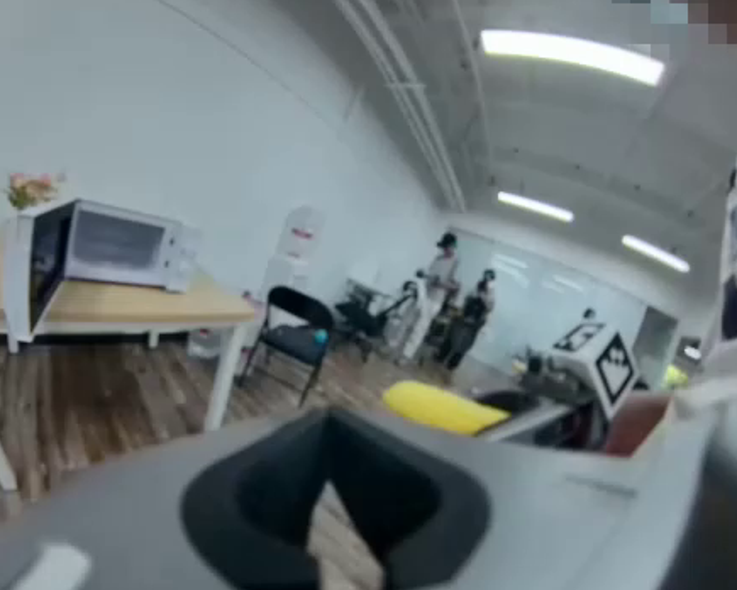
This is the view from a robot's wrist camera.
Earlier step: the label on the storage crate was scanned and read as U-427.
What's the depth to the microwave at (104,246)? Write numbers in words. fifty-four centimetres
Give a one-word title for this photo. Workspace
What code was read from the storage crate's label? U-427
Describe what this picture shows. A tilted, wide-angle view of an indoor room with a microwave on a wooden table, a black folding chair, a yellow object in the foreground and people standing in the background.
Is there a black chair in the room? Yes, there is a black chair.
